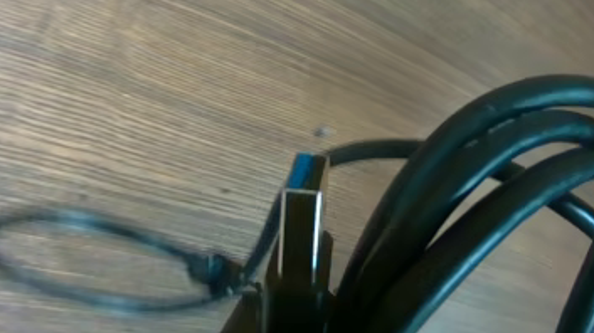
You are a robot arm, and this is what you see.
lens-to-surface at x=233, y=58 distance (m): 0.321
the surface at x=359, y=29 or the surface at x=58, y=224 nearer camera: surface at x=58, y=224
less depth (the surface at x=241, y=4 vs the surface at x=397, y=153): surface at x=241, y=4
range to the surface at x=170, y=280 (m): 0.312
